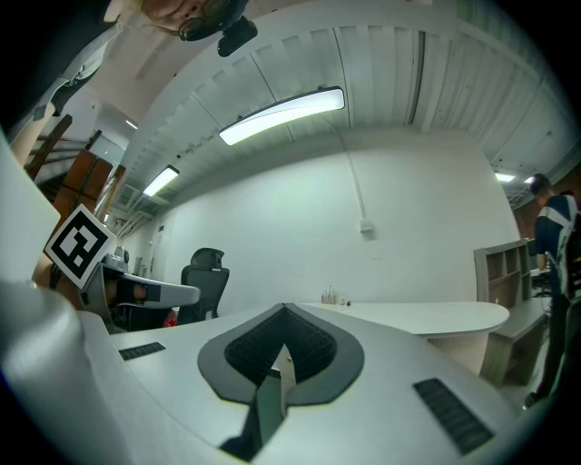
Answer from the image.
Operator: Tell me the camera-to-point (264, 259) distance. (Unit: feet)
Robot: about 4.0 ft
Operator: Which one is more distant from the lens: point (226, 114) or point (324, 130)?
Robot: point (324, 130)
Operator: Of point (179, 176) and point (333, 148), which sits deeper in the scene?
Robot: point (179, 176)
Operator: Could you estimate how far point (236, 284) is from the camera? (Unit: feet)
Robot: about 4.1 ft
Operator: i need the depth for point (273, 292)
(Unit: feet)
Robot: about 3.6 ft
